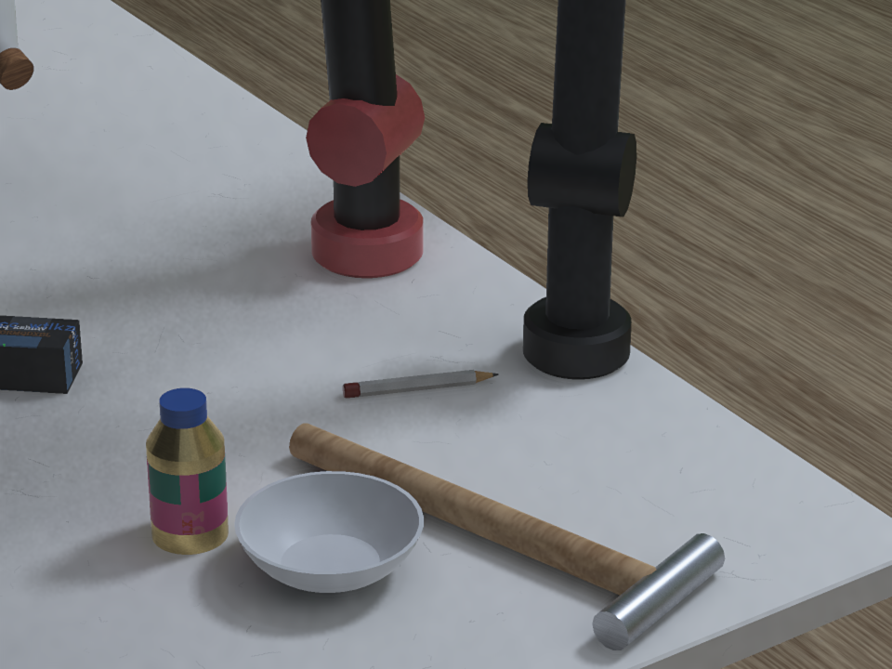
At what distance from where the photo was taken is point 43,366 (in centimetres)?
173.6

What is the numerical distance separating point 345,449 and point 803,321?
1.745 m

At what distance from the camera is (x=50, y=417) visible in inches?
67.55

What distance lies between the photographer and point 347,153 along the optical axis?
186.5 cm

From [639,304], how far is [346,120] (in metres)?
1.518

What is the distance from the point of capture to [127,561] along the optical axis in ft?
5.102

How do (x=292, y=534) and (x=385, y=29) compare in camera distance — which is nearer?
(x=292, y=534)

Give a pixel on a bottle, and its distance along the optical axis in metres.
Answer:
[187, 476], 1.534 metres

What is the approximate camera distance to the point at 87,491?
162.9 cm

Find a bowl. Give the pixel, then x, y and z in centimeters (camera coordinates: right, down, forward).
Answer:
(329, 530), at (-7.6, 12.8, 157.8)

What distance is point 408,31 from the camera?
4228mm

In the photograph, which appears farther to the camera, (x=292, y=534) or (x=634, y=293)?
(x=634, y=293)

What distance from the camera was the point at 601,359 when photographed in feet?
5.768

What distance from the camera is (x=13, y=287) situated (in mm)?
1893

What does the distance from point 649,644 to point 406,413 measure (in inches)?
12.56

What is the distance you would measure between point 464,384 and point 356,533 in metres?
0.216

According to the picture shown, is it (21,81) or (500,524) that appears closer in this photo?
(500,524)

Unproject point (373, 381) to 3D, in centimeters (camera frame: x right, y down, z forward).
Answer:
(-5.2, 3.4, 174.3)

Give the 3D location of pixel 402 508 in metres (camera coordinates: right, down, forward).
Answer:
(-0.028, 0.113, 1.562)
